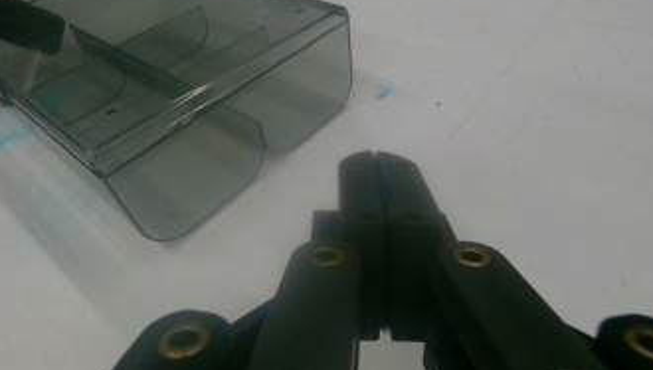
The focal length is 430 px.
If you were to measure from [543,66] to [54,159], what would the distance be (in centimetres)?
25.8

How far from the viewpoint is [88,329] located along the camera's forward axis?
0.151 meters

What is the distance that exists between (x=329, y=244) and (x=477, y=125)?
0.145 meters

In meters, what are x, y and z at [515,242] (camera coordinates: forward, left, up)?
(0.153, -0.068, -0.021)

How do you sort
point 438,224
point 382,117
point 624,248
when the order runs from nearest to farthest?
point 438,224 → point 624,248 → point 382,117

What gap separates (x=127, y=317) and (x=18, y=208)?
9.0 centimetres

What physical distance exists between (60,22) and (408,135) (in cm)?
21.4

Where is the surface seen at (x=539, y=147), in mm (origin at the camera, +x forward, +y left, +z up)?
(184, -93, 16)

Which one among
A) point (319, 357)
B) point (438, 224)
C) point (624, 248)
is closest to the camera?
point (319, 357)

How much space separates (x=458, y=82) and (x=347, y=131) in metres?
0.068

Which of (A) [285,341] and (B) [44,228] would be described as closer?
(A) [285,341]

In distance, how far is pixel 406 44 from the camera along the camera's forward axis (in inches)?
10.10

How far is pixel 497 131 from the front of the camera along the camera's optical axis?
7.65 inches

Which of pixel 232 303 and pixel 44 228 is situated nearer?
pixel 232 303

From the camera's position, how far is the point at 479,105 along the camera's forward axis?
20.8cm

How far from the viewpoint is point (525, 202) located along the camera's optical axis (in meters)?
0.165

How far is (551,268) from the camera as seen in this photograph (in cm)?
14.5

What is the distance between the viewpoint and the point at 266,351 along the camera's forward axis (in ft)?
0.178

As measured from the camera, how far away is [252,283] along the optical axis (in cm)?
15.5

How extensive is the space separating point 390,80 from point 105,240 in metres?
0.158

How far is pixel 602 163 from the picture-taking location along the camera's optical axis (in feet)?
0.571

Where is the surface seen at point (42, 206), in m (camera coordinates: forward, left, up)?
(0.196, 0.127, -0.010)

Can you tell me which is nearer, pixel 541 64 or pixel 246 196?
pixel 246 196
